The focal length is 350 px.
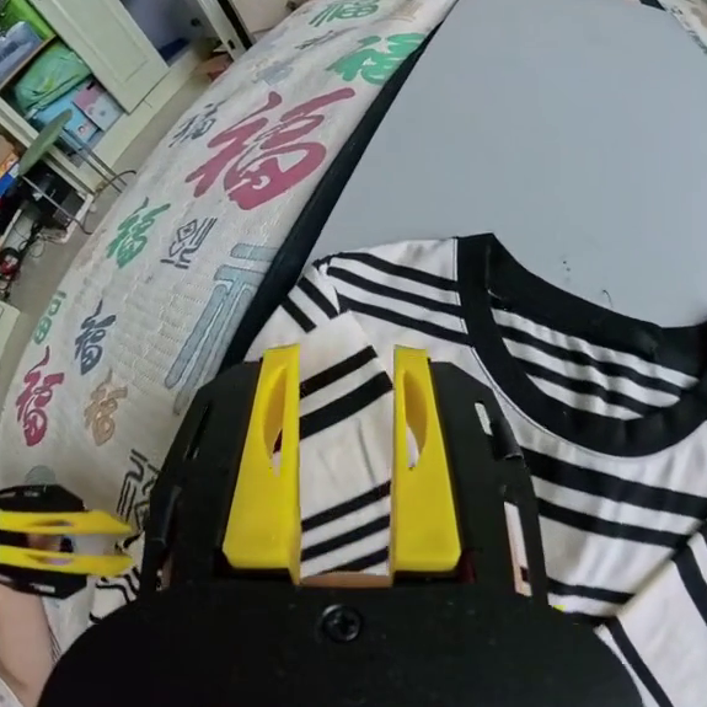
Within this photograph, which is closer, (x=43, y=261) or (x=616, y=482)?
(x=616, y=482)

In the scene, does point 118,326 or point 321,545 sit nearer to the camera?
point 321,545

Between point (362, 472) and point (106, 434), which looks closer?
point (362, 472)

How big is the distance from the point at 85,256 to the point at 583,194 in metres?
0.782

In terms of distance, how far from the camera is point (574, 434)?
20.6cm

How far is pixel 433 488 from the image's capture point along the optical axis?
0.071 metres

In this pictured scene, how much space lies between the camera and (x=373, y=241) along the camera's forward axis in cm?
31.8

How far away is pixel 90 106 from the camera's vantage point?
1.625 m

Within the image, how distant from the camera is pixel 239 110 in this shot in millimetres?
548

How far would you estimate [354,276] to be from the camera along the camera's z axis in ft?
0.971

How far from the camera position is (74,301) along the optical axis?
483 mm

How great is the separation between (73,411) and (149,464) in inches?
7.73

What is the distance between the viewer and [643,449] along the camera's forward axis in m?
0.189

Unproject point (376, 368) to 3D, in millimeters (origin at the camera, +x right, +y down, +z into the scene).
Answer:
(18, 11, 264)

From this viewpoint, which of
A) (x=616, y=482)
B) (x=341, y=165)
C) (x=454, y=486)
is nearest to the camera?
(x=454, y=486)

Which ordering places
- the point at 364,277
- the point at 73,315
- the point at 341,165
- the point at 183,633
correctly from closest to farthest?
the point at 183,633, the point at 364,277, the point at 341,165, the point at 73,315

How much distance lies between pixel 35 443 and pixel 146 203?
451 mm

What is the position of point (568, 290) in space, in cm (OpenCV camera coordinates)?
(17.6, -5.1, 25.0)

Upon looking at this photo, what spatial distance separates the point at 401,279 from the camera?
288 millimetres

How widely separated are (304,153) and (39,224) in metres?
2.783

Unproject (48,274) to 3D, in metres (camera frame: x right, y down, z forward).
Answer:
(-2.062, -0.535, 1.755)

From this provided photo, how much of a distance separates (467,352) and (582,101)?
390mm

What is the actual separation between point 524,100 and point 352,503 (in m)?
0.493
